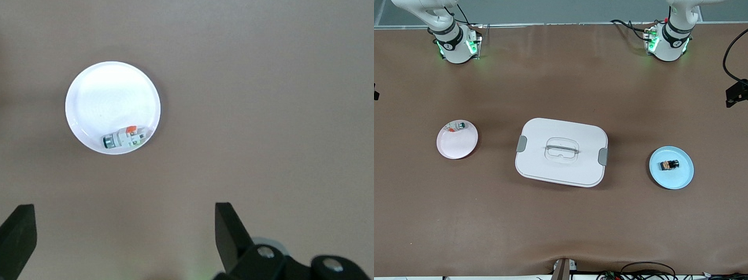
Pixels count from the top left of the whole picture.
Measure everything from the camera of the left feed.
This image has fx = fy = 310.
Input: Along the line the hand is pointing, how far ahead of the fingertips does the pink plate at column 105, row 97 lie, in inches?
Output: 17.3 inches
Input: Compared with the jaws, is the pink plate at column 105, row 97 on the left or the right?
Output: left
